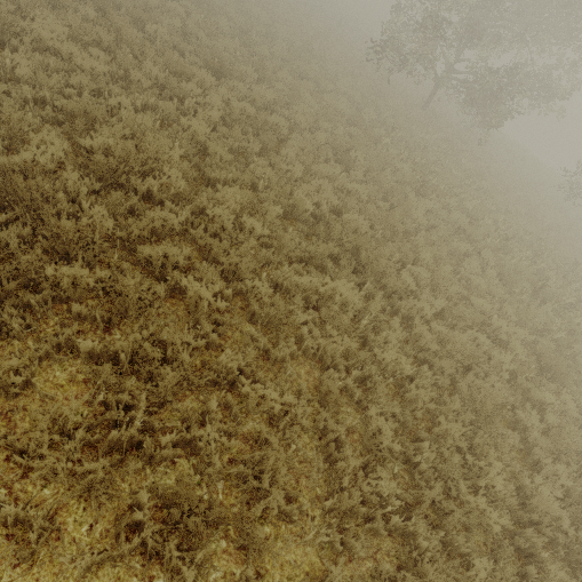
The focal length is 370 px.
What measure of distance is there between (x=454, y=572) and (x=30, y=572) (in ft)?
14.0

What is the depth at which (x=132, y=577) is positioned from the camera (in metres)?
3.22

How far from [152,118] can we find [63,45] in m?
2.79

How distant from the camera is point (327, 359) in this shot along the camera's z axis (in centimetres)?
541

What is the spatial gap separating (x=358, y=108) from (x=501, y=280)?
1014 cm

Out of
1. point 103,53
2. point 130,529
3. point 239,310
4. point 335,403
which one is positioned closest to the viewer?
point 130,529

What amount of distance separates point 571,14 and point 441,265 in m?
16.9

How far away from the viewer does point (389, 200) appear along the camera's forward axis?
34.1 ft

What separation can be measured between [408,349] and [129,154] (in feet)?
18.6

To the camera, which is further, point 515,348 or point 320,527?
point 515,348

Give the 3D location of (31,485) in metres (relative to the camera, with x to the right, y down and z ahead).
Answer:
(-2.21, 1.66, 3.35)

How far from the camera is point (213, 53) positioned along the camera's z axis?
11.8 m

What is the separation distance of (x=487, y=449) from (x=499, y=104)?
58.3ft

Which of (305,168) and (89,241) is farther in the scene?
(305,168)

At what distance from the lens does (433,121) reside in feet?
67.2

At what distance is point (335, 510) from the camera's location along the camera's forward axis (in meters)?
4.05

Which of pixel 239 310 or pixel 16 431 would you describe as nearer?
pixel 16 431

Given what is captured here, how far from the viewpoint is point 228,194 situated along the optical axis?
6471 mm

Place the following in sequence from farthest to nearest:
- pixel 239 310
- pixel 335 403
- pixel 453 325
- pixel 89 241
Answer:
pixel 453 325
pixel 239 310
pixel 335 403
pixel 89 241

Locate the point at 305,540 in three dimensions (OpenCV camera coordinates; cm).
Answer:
(16, 248, 371)

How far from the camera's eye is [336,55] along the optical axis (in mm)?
20469

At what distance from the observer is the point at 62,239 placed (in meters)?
4.61

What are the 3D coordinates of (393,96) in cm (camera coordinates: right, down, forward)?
(623, -1169, 2129)
